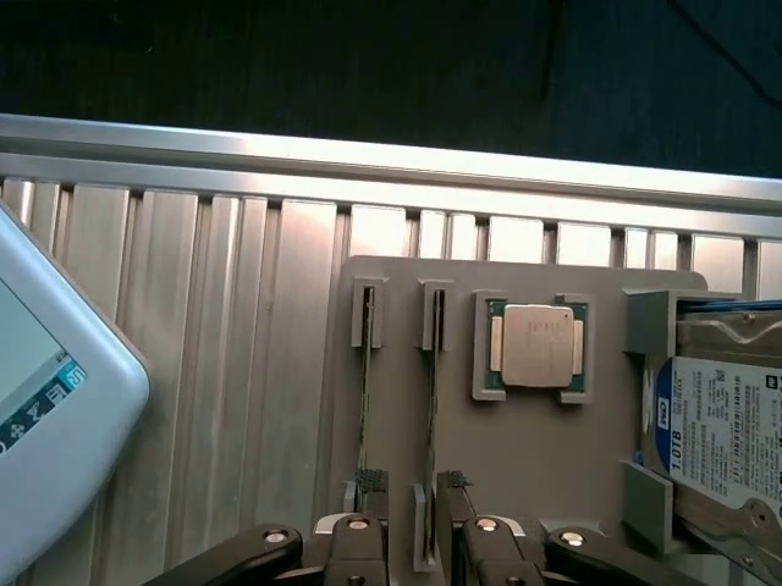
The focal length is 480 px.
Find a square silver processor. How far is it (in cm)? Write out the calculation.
Pixel: (539, 332)
Edges: (536, 387), (539, 305)
Apparent size = √((539 − 536)² + (387 − 305)²) = 82 px
Physical size ≈ 4.3 cm
Depth = focal length × physical size ÷ apparent size = 480 × 4.3 ÷ 82 = 25.2 cm
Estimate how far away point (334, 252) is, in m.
0.281
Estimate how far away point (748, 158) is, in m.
1.174
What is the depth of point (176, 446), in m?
0.271
